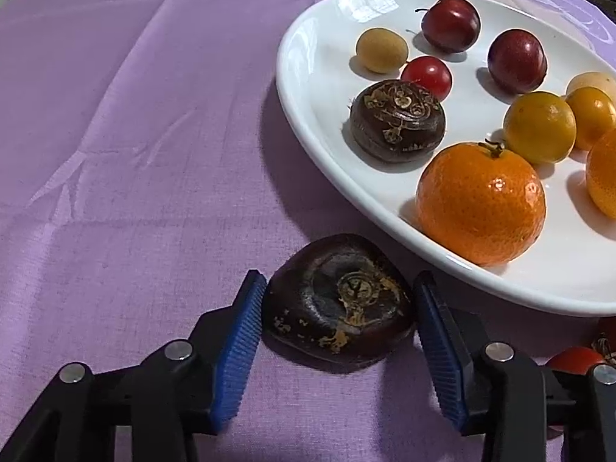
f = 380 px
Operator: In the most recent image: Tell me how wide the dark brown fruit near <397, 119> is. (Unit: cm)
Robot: 4.2
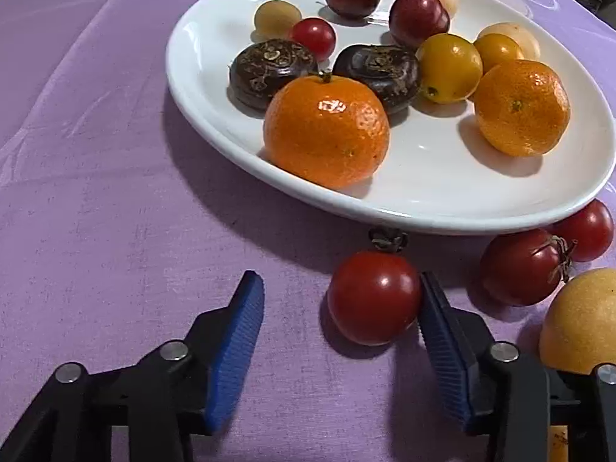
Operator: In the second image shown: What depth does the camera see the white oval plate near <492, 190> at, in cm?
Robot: 16.3
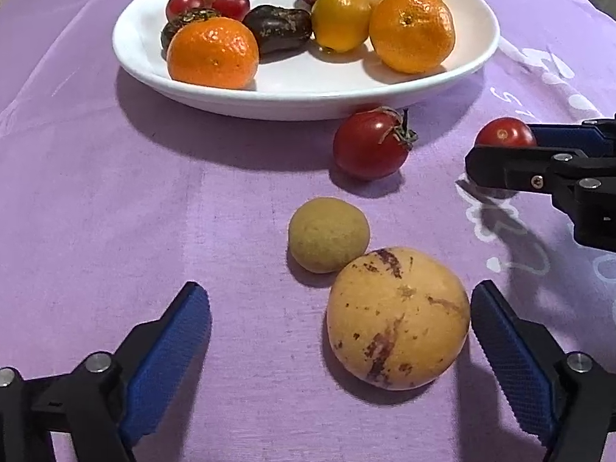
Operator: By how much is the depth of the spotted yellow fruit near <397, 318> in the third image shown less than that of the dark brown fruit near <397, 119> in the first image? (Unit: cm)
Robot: 6.0
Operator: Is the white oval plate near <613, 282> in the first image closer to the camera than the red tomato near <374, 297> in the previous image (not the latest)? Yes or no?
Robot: No
